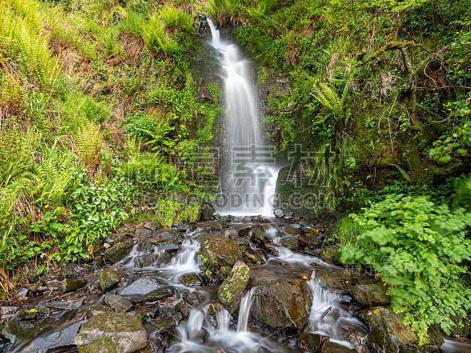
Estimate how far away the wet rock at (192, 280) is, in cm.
359.4
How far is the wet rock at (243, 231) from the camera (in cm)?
483.6
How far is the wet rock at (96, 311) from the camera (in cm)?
286.3
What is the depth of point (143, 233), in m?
4.598
